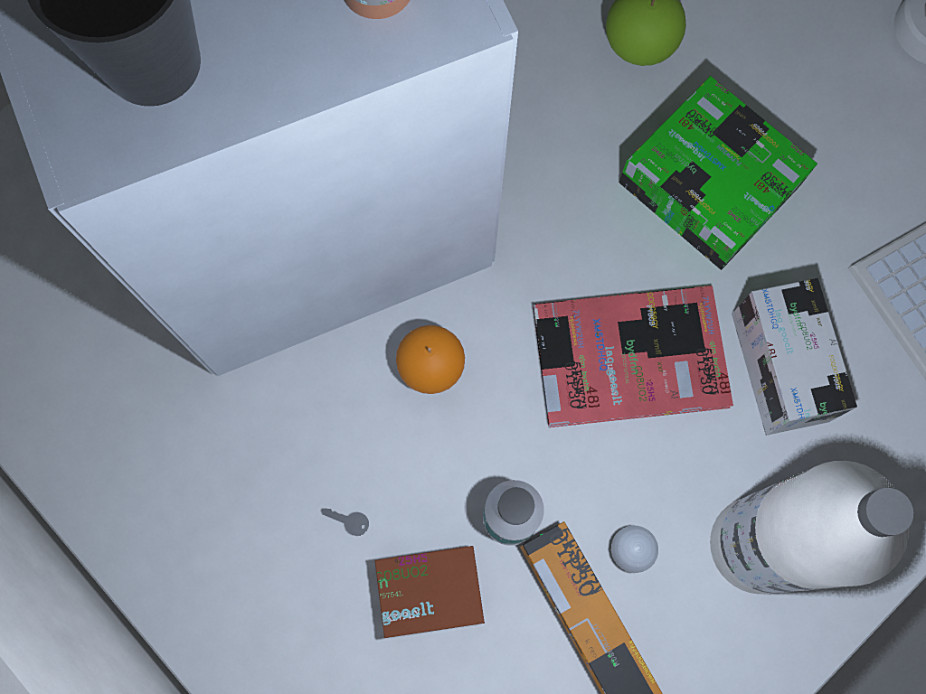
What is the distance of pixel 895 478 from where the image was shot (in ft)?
3.293

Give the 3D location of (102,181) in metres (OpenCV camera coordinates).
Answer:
(-0.207, -0.095, 0.619)

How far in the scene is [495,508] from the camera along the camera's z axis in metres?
0.905

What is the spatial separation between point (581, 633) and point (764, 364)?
0.291 m

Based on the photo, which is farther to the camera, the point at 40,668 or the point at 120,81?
the point at 40,668

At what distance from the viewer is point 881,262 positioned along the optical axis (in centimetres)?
103.8

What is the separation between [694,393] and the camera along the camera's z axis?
1010 millimetres

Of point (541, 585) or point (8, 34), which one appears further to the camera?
point (541, 585)

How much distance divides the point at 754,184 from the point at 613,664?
1.505 ft

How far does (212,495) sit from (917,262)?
70.5 cm

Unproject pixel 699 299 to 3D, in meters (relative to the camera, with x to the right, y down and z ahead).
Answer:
(0.226, -0.045, 1.033)

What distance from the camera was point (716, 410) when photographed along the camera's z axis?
40.11 inches

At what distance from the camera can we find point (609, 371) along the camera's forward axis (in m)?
1.015

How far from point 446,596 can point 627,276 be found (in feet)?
1.156

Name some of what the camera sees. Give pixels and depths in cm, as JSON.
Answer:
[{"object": "box", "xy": [715, 172], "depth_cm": 101.9}, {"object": "key", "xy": [350, 520], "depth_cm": 98.8}]

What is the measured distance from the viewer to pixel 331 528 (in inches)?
38.97

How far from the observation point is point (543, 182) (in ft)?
3.527
